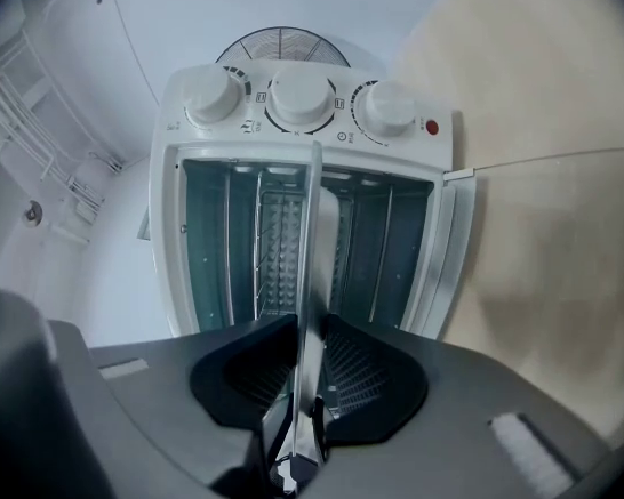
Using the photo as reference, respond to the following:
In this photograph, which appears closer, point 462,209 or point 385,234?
point 462,209

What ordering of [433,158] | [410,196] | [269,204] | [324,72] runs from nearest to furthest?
[324,72]
[433,158]
[410,196]
[269,204]

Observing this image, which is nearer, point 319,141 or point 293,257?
point 319,141

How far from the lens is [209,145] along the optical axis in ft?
0.328

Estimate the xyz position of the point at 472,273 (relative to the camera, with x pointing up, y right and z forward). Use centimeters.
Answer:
(-2.3, 13.4, 11.4)

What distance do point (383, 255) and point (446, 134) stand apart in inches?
5.61

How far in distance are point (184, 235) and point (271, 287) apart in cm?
29.4

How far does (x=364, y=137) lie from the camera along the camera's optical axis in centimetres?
10.2

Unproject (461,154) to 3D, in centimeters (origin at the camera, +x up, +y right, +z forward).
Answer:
(8.6, 14.0, 11.7)

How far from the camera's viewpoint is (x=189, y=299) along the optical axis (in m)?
0.139

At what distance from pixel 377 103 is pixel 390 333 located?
5.20 inches

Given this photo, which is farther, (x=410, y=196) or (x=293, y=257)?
(x=293, y=257)

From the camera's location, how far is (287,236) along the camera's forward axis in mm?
370

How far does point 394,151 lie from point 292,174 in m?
0.089

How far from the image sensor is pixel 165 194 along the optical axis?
0.347 ft

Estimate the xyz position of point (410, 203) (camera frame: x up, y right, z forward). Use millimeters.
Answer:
(45, 100, 157)

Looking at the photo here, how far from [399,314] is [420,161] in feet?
0.502

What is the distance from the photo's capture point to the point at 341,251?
37.6cm

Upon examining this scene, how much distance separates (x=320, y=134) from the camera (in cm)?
10.0

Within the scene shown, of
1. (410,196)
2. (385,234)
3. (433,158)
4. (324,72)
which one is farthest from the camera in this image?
(385,234)

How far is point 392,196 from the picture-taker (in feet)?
0.593

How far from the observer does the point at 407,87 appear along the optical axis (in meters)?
0.091

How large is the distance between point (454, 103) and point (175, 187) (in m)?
0.270
